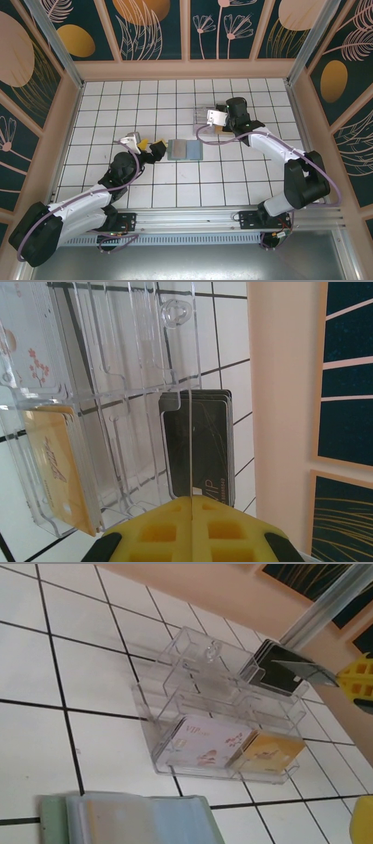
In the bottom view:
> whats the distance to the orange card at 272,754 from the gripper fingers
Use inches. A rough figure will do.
Approximately 14 in
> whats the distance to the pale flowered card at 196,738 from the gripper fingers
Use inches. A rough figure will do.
Approximately 10 in
